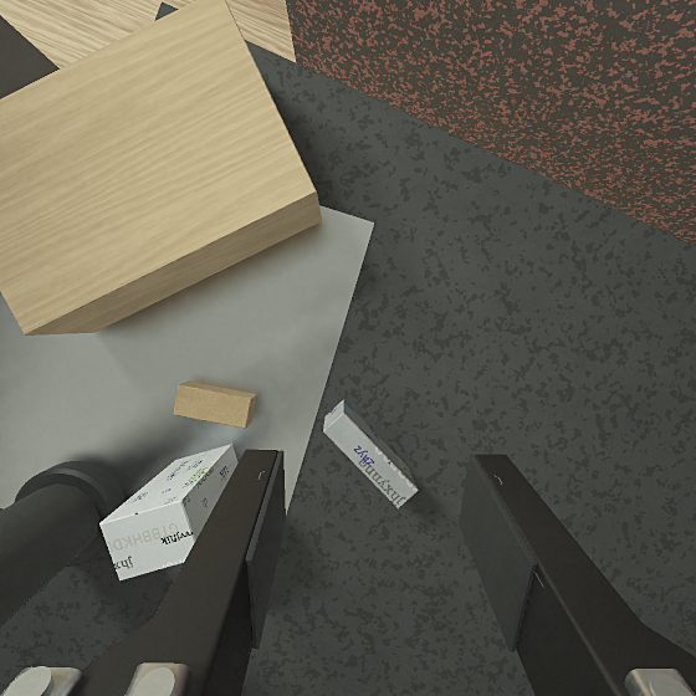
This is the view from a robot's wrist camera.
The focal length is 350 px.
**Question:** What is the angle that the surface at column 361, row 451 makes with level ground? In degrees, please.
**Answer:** About 0°.

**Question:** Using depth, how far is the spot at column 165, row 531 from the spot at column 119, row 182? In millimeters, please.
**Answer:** About 233 mm.

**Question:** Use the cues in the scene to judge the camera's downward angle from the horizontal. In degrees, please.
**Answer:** About 86°.

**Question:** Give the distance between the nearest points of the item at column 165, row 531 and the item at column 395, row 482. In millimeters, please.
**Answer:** About 90 mm.

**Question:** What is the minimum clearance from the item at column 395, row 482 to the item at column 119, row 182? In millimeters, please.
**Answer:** About 153 mm.

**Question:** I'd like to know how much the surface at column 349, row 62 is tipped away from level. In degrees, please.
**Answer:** About 90°.

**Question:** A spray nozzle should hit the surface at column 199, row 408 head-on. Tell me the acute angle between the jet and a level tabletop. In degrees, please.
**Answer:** About 90°.

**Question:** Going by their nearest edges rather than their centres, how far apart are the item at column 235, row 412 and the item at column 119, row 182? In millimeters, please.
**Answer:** About 75 mm.

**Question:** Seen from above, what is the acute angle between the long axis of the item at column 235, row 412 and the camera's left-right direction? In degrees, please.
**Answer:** About 12°.

